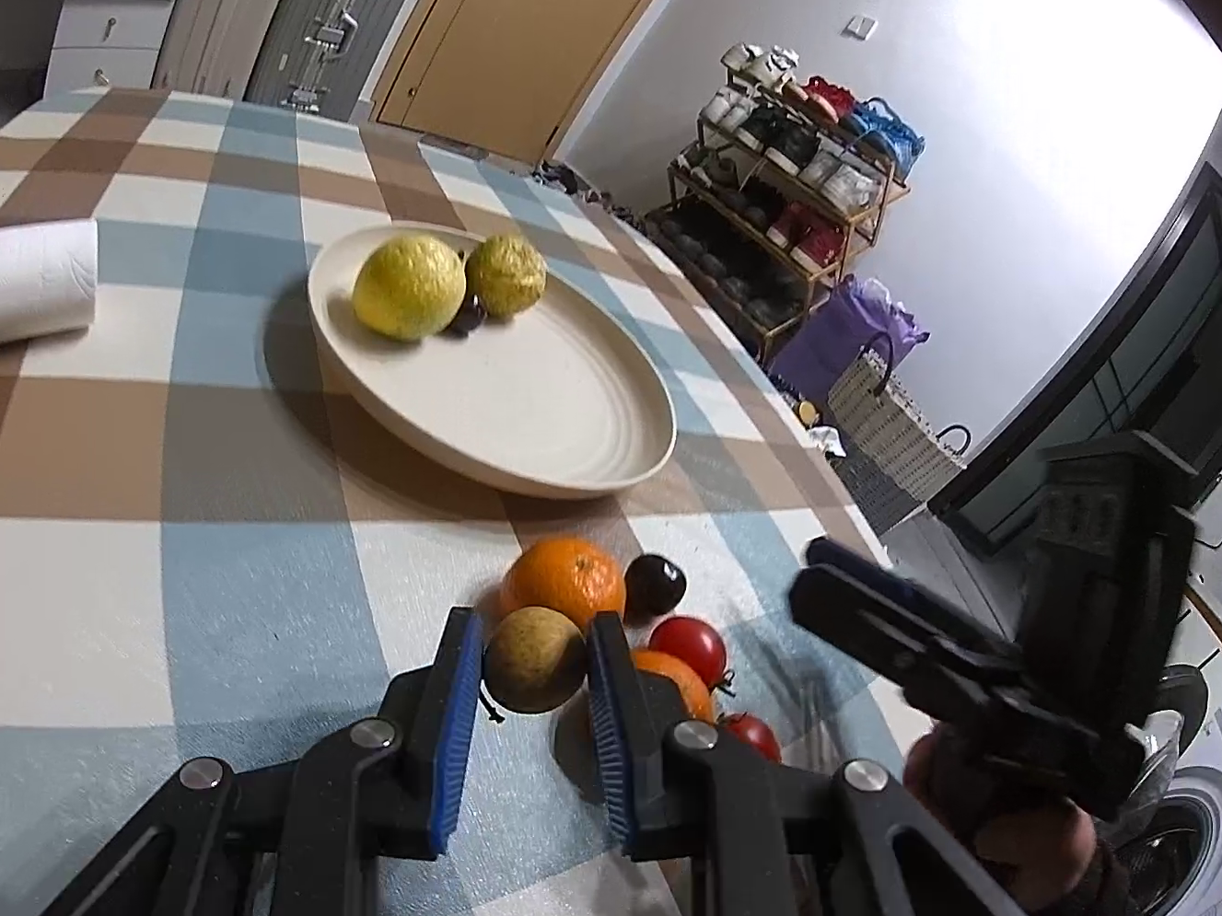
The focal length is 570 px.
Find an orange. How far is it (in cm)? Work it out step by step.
Pixel: (572, 577)
Edges: (509, 569), (625, 594)
Apparent size = sqrt((625 - 509)^2 + (594 - 569)^2) = 119 px
True size: about 3.9 cm
Distance = focal length * true size / apparent size = 570 * 3.9 / 119 = 18.7 cm
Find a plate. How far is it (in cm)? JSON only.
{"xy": [546, 402], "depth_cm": 29.0}
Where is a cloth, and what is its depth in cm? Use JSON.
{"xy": [142, 544], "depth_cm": 14.2}
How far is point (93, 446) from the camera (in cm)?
15.0
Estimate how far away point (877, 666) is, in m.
0.132
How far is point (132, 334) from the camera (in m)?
0.186
